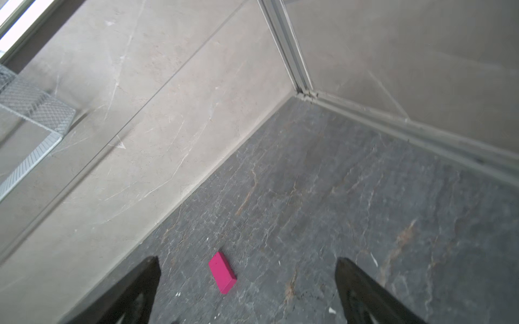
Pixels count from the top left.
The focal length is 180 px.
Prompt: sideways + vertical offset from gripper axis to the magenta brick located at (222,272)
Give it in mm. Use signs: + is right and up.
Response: (-49, -213)

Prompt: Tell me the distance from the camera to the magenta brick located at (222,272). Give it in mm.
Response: 316

